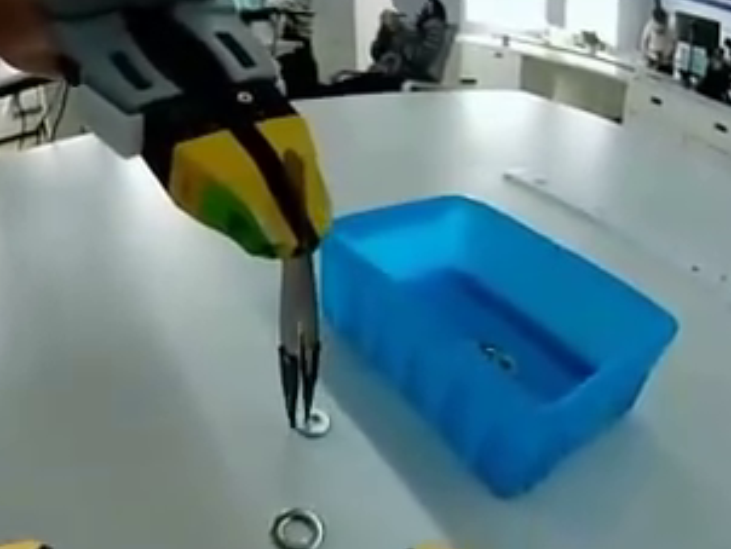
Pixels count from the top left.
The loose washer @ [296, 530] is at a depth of 16.8 centimeters.
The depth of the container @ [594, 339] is 25.9 centimeters.
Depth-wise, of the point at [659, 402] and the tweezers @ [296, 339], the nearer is the tweezers @ [296, 339].
